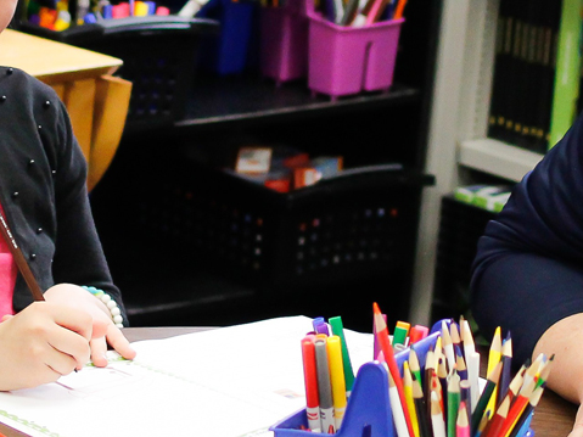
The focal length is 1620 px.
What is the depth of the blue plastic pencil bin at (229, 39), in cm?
307.0
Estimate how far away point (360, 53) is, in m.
3.014
